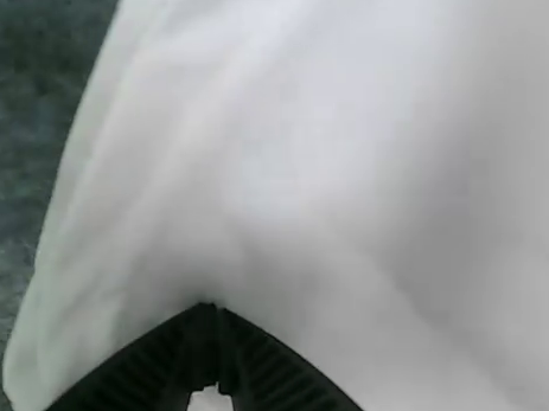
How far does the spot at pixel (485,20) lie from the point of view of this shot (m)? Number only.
0.102
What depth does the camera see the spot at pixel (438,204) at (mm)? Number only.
121
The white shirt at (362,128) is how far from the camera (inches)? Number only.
4.4
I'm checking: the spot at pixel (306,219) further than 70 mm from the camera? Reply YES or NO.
YES
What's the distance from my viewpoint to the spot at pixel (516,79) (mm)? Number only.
107
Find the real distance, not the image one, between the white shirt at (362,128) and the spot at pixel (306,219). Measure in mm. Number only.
23
